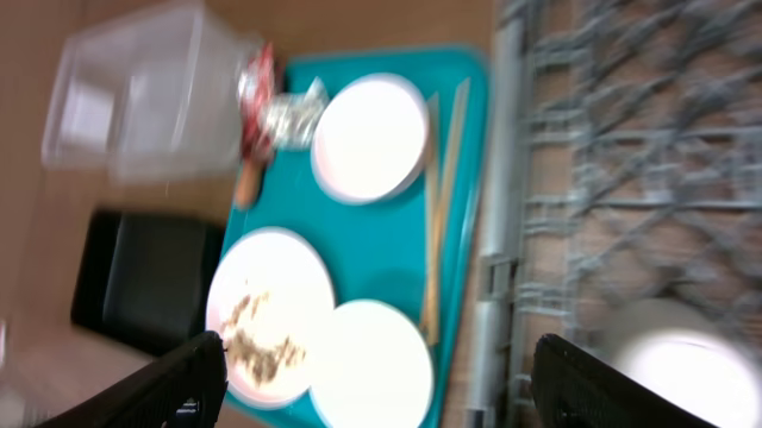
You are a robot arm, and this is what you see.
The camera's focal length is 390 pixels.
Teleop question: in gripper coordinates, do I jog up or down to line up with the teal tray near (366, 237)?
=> Down
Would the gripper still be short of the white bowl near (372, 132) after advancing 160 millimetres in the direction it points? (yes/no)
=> Yes
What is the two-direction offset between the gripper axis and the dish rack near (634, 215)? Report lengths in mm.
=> 193 millimetres right; 52 millimetres down
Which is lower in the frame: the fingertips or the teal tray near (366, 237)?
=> The fingertips
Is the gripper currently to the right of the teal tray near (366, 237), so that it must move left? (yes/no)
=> Yes
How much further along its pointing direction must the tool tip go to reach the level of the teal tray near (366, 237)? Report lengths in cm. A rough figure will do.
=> 29 centimetres
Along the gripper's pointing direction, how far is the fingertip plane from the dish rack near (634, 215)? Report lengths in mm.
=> 193 millimetres
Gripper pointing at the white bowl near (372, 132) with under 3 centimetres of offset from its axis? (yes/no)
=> Yes
